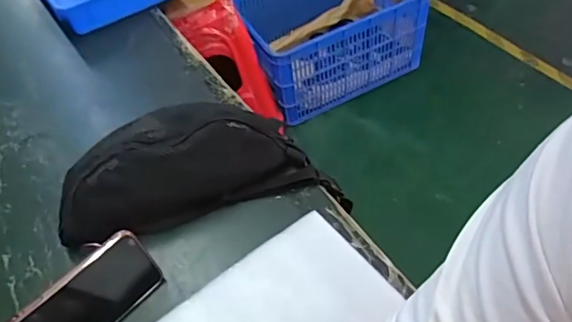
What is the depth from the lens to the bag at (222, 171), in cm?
54.7
